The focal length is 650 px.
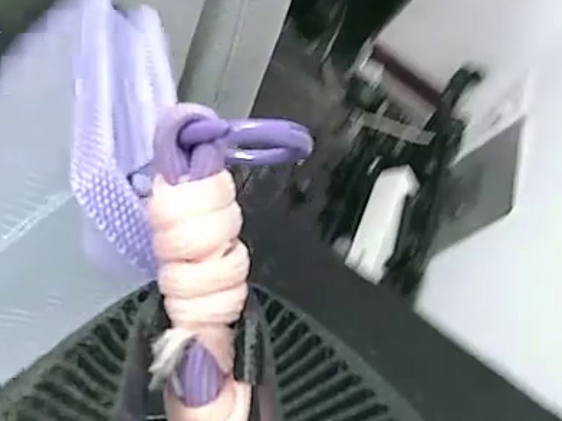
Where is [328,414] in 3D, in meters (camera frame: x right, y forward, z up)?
(0.007, 0.092, -0.028)

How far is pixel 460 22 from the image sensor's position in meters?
1.466

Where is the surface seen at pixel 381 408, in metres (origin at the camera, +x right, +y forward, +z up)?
(0.014, 0.093, -0.028)

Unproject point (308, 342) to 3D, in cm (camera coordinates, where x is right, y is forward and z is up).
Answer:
(0.4, 10.5, -2.1)

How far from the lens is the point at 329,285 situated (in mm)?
455

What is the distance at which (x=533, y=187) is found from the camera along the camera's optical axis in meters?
1.032

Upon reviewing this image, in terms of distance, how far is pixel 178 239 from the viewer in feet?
0.381

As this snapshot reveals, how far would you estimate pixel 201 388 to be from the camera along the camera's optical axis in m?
0.121

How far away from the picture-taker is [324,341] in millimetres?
105

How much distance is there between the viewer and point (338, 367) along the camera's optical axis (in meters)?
0.101

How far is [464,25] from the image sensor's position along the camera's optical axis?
4.816 feet

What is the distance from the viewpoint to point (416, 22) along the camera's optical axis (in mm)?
1523
